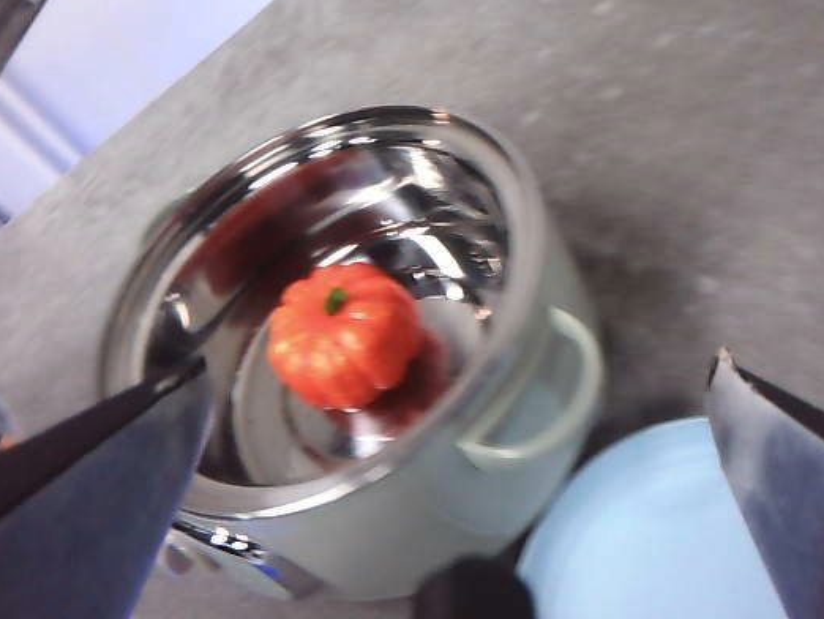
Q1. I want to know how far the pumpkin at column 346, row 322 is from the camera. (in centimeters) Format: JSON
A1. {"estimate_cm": 36.6}

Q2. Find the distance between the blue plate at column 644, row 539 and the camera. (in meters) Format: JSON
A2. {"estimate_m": 0.348}

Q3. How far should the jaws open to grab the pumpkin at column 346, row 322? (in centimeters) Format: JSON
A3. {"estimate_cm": 7.8}

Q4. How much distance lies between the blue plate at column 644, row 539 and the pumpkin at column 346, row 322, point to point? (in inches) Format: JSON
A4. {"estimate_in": 7.1}

